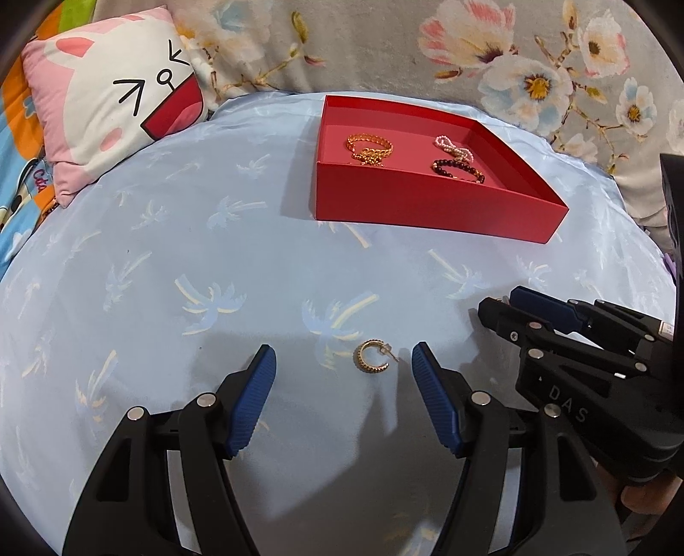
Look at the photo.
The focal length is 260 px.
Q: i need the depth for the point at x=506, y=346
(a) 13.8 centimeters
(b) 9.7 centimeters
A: (a)
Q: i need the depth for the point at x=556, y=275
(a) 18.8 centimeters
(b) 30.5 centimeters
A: (a)
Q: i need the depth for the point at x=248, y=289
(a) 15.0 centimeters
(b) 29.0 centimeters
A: (a)
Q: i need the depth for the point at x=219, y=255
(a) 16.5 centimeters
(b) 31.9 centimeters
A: (a)
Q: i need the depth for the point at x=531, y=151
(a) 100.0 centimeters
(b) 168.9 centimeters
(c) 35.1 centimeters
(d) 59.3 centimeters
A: (c)
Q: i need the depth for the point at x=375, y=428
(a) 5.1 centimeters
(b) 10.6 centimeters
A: (b)
